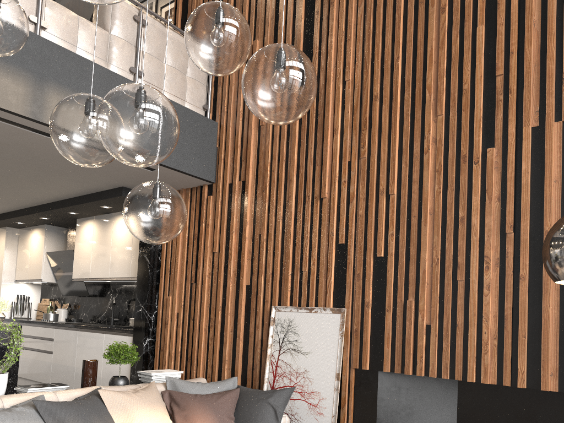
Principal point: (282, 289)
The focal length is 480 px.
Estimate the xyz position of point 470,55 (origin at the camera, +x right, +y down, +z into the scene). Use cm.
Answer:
(127, -159, 326)

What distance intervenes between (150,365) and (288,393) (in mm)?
2077

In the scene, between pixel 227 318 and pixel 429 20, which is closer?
pixel 429 20

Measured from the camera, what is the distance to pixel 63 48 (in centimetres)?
352

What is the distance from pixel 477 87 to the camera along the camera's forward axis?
3.20 meters

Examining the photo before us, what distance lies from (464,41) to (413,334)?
2049 mm

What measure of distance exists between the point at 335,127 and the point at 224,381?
2.23 m

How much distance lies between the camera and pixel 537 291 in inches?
115

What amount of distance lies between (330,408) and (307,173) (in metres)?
1.92

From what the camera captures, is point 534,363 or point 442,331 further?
point 442,331

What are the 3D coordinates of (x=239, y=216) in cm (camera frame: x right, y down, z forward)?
(-40, -68, 449)

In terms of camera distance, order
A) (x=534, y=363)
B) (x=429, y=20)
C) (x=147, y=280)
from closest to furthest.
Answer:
(x=534, y=363) < (x=429, y=20) < (x=147, y=280)

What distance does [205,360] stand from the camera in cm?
462

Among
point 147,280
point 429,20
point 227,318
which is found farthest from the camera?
point 147,280

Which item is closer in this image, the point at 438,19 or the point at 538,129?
the point at 538,129

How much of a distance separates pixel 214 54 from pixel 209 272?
3141 millimetres

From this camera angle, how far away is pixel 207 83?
4924 mm

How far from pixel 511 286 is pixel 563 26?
1605mm

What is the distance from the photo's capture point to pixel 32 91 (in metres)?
3.35

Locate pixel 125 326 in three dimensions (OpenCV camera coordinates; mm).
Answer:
(-1976, 467, 6101)

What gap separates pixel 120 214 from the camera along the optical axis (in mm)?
5823

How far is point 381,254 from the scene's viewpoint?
354 cm

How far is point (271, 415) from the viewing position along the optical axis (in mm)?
3488
